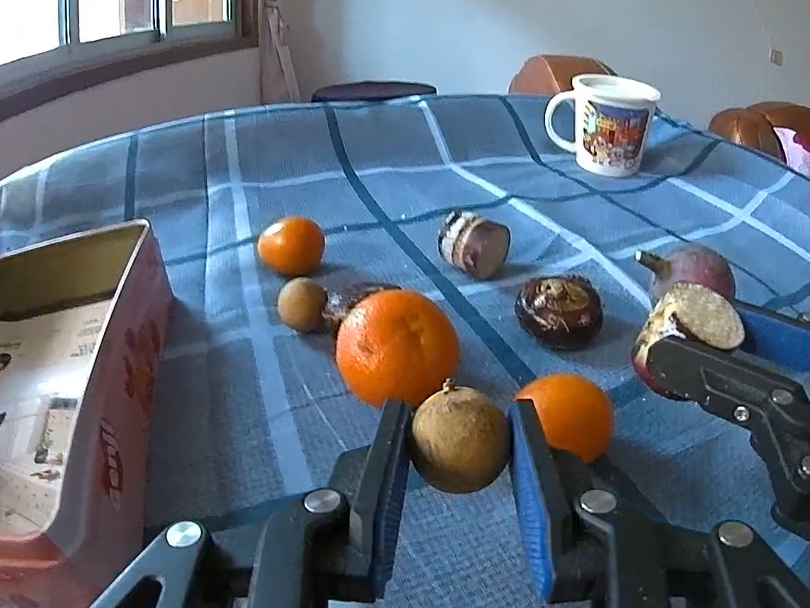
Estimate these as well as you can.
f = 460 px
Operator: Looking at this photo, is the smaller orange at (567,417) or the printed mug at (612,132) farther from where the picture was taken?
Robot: The printed mug, I'd say.
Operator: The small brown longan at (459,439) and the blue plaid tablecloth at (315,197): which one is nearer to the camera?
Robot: Looks like the small brown longan.
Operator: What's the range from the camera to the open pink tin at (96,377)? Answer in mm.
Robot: Estimated at 119 mm.
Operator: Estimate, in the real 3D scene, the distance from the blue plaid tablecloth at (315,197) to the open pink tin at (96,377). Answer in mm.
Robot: It's about 267 mm.
